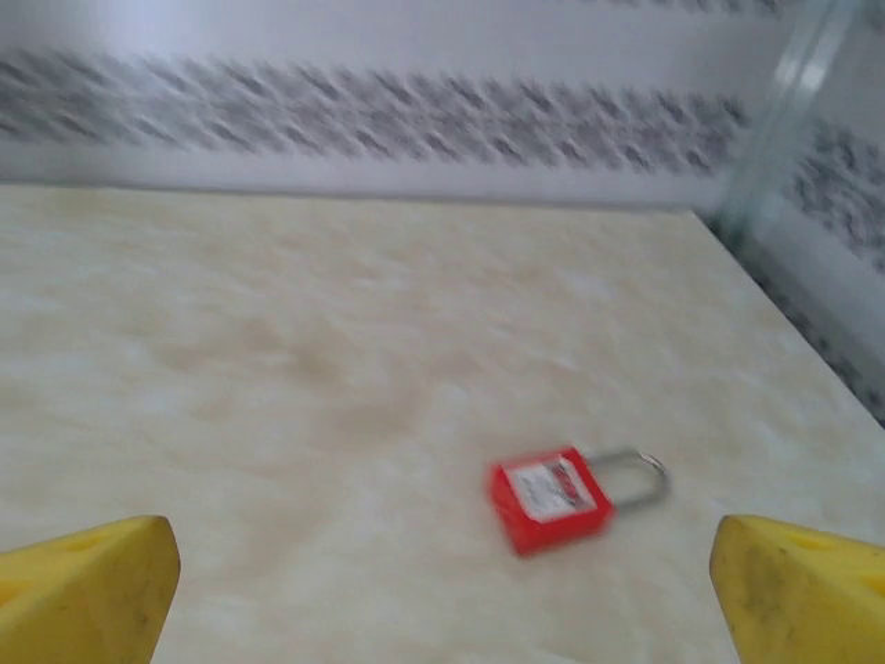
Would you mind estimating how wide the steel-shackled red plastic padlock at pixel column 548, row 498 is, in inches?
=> Around 1.6 inches
